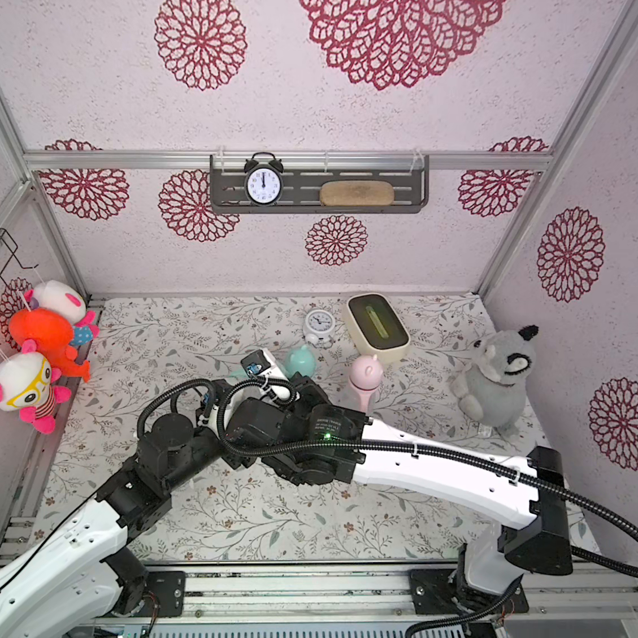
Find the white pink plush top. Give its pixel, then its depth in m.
(50, 295), 0.954 m
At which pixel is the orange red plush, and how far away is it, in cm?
(48, 328), 90.9 cm
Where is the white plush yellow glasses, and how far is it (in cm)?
(24, 382), 81.7 cm
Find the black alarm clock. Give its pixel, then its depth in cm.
(264, 184), 91.4 cm
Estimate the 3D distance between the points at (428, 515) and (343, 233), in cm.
70.8
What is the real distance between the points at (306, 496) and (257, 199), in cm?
64.4
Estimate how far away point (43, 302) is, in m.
0.95
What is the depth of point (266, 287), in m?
1.27
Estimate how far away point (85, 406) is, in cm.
101.3
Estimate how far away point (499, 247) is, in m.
1.14
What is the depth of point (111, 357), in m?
1.10
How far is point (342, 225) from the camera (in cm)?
111.5
